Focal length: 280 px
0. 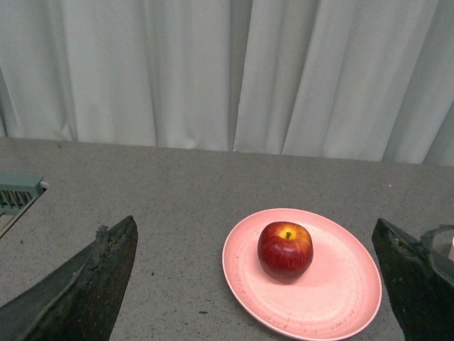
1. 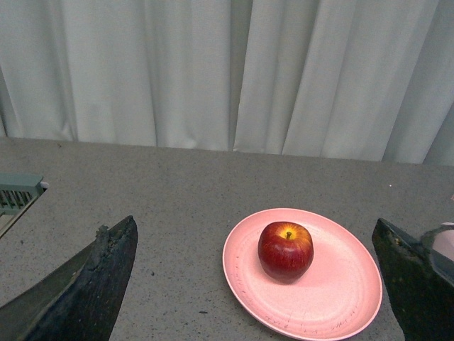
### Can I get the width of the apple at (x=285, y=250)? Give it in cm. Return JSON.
{"value_cm": 7.6}

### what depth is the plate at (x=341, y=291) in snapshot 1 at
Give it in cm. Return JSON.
{"value_cm": 39.7}

